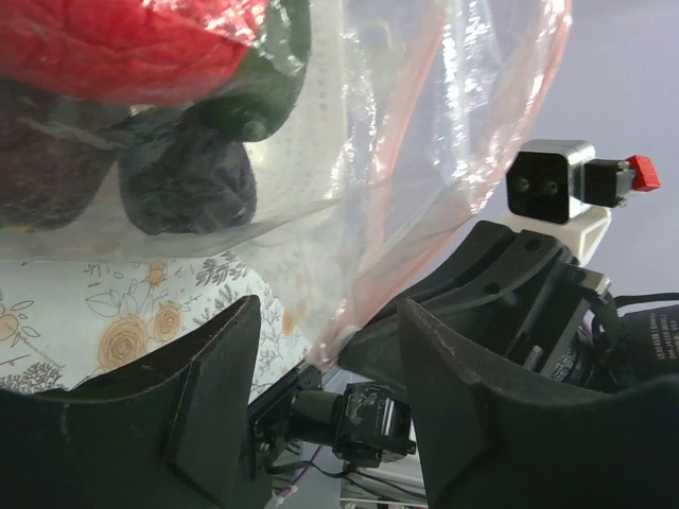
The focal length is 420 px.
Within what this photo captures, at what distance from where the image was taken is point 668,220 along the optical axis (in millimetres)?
652

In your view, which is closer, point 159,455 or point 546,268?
point 159,455

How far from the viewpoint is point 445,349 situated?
0.096m

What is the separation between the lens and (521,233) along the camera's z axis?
213mm

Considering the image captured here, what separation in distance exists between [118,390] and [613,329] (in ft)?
0.814

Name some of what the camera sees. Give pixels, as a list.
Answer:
- dark green avocado (271, 74)
- red fruit (117, 42)

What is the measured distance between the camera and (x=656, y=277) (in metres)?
0.670

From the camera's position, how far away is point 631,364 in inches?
8.84

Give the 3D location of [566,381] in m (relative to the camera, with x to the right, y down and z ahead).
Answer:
(0.128, 0.067, 0.225)

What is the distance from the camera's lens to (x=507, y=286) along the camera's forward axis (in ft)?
0.627

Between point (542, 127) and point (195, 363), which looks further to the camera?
point (542, 127)

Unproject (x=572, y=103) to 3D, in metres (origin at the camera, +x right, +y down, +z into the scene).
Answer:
(0.386, -0.248, 0.659)

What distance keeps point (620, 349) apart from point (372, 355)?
0.153m

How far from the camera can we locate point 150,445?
6.2cm

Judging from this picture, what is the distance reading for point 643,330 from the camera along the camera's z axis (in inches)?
8.90

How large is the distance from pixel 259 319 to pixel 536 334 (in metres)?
0.138

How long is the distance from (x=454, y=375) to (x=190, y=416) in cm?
5.2

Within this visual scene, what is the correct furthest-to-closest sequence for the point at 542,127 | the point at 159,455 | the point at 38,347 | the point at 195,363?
1. the point at 542,127
2. the point at 38,347
3. the point at 195,363
4. the point at 159,455
